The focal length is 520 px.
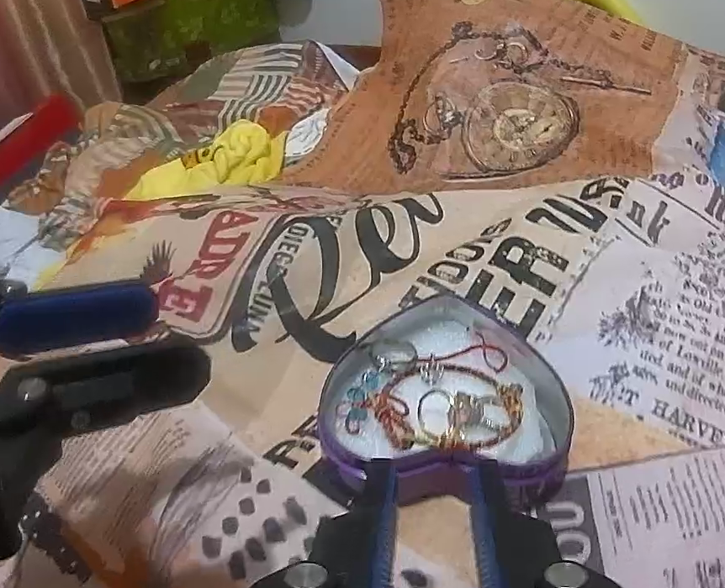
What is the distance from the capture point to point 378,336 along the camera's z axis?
0.760 ft

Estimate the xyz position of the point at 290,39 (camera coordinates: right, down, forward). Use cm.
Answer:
(-27.9, -92.4, 172.0)

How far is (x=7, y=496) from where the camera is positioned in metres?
0.072

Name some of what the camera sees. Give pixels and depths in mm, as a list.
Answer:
- bedspread (695,265): 269 mm
- purple heart-shaped box (552,416): 192 mm

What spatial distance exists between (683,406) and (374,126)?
1.609 ft

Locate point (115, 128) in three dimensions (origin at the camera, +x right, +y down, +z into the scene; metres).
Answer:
(-0.490, -0.334, 0.909)

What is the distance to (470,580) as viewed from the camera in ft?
0.553

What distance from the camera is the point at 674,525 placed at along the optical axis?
0.555 feet

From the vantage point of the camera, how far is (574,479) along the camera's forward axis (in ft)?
0.650

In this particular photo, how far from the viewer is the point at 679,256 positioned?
273 millimetres

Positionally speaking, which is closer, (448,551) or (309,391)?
(448,551)

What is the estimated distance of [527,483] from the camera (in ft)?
0.581

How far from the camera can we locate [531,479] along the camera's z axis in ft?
0.576

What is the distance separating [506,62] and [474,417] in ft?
1.605

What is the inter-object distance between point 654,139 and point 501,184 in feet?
0.525

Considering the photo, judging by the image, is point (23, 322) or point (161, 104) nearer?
point (23, 322)

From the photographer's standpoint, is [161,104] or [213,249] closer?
[213,249]

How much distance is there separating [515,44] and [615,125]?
0.568ft
